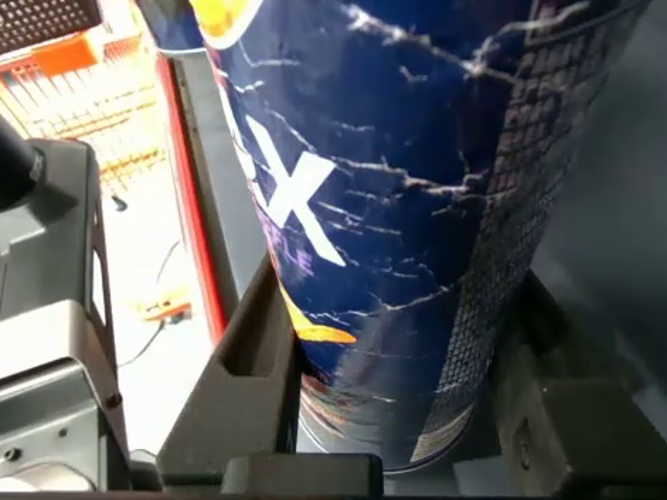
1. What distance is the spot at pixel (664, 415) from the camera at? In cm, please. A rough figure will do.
16 cm
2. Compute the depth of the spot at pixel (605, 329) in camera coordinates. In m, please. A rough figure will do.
0.18 m
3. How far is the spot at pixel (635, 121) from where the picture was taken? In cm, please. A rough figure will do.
25 cm
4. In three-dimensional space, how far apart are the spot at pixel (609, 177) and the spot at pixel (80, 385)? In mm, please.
382 mm
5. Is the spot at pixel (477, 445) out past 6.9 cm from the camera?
yes
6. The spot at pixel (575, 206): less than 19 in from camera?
yes
